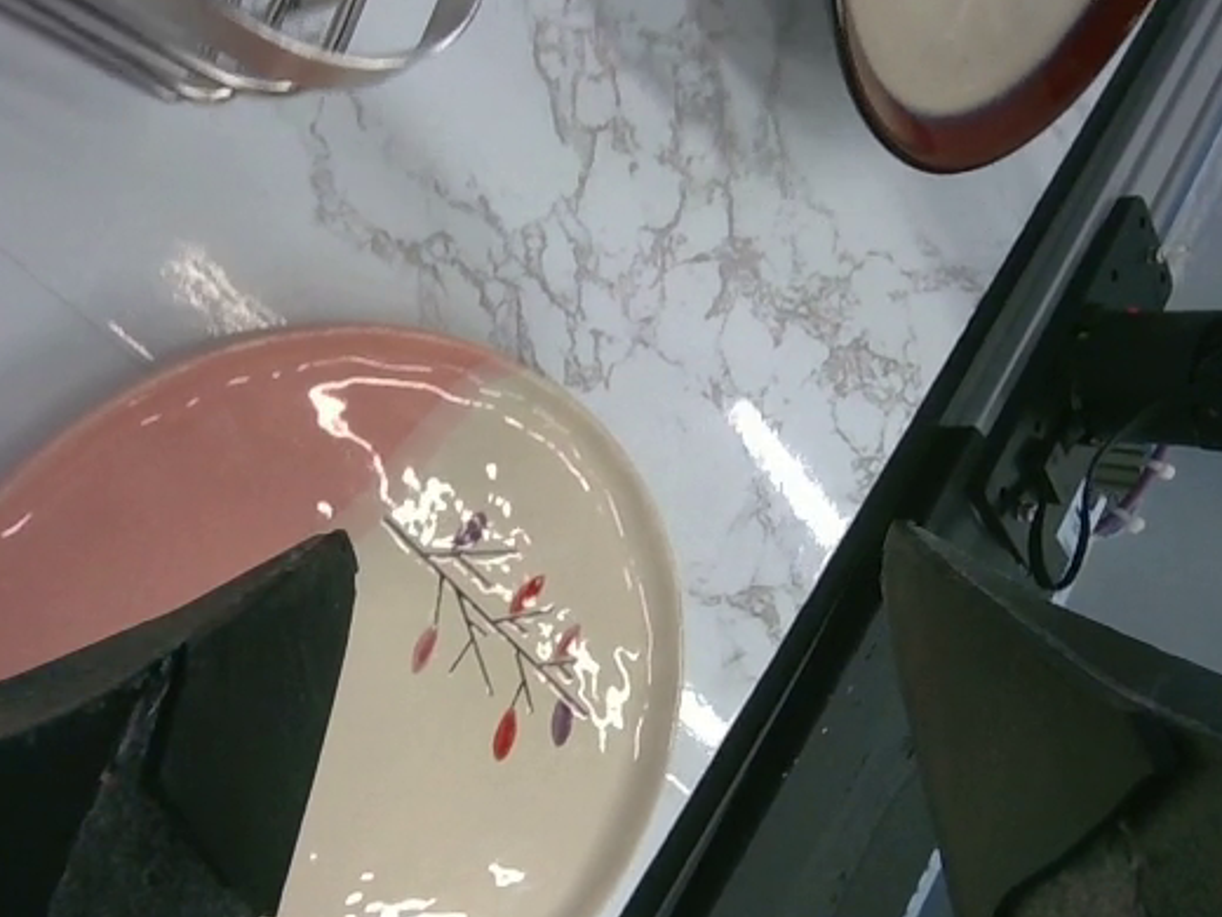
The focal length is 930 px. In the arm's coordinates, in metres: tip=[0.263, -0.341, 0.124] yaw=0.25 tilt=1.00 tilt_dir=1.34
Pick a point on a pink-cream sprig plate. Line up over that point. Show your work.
Pink-cream sprig plate: at (447, 579)
Going straight down, the gripper lands at: (374, 498)
Gap right in the picture ~ 0.021 m
Gap up in the picture ~ -0.023 m
Picture right, in the arm's axes = (cos(yaw), sin(yaw)) = (cos(0.25), sin(0.25)) = (0.969, 0.247)
Picture up, in the arm's axes = (-sin(yaw), cos(yaw)) = (-0.247, 0.969)
Move = gap right * picture right + gap up * picture up = 0.021 * (0.969, 0.247) + (-0.023) * (-0.247, 0.969) = (0.026, -0.017) m
Goal = tip + move = (0.263, -0.341) + (0.026, -0.017) = (0.289, -0.358) m
Distance to move = sqrt(0.026**2 + (-0.017)**2) = 0.031 m
Lined up to begin with (within 0.02 m)? 0.031 >= 0.02, so no
